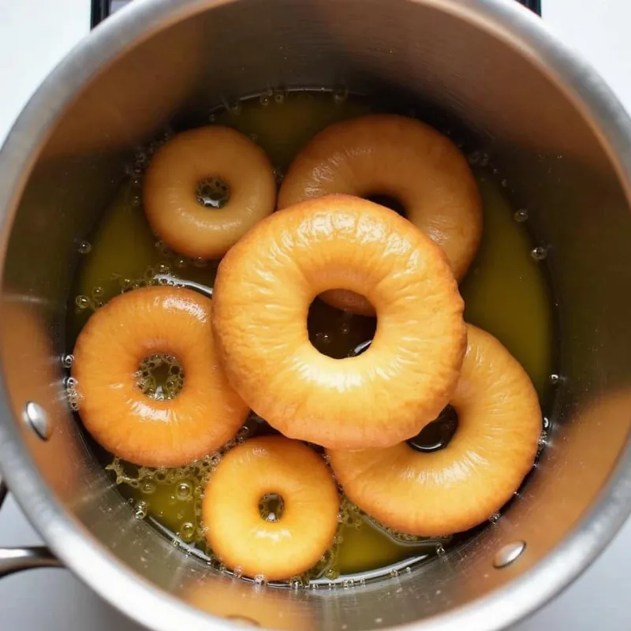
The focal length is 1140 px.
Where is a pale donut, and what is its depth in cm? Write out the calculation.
Pixel: (281, 332)
Endpoints: (248, 233), (433, 417)
Apparent span = √((433 − 248)² + (417 − 233)²) = 261 px
Physical span ≈ 9.1 cm
Depth = focal length × physical span ÷ apparent span = 1140 × 9.1 ÷ 261 = 39.7 cm
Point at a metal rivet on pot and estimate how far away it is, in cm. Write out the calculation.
Pixel: (37, 420)
Endpoints: (28, 401), (47, 439)
Apparent span = √((47 − 28)² + (439 − 401)²) = 42 px
Physical span ≈ 1.5 cm
Depth = focal length × physical span ÷ apparent span = 1140 × 1.5 ÷ 42 = 40.7 cm
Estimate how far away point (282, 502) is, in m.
0.438
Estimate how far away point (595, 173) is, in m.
0.395
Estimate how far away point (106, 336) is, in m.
0.427
